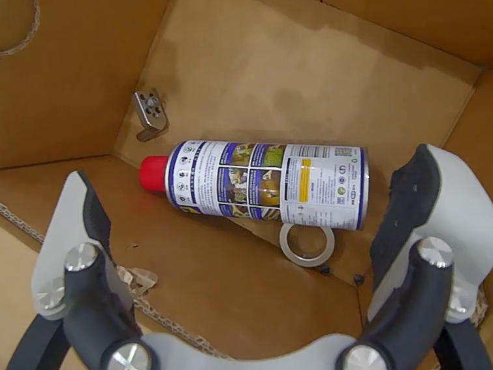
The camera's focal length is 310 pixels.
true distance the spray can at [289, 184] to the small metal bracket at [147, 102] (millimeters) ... 164
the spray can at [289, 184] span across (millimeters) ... 58
